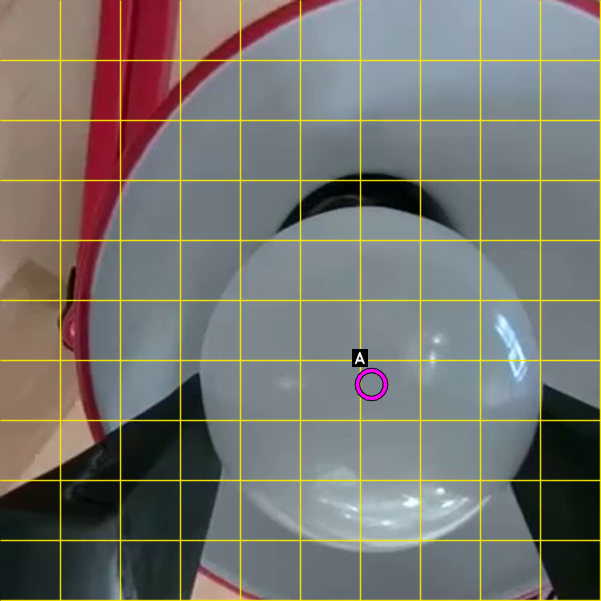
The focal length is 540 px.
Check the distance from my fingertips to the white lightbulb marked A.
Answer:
3.1 cm
